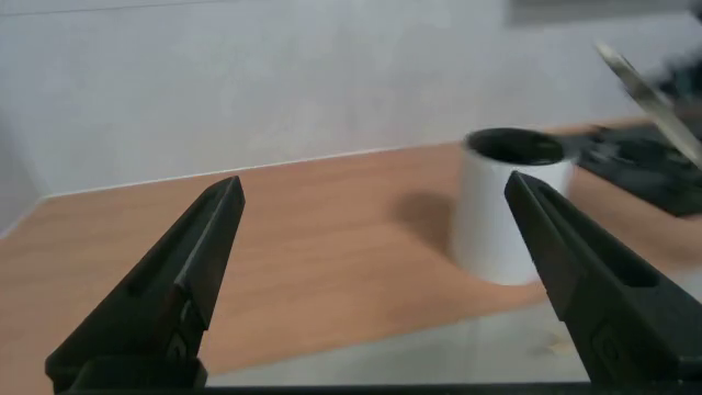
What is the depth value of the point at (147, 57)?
30.7 inches
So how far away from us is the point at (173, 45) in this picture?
30.7 inches
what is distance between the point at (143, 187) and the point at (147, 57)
12.3 inches
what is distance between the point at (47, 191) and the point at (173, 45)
19.3 inches
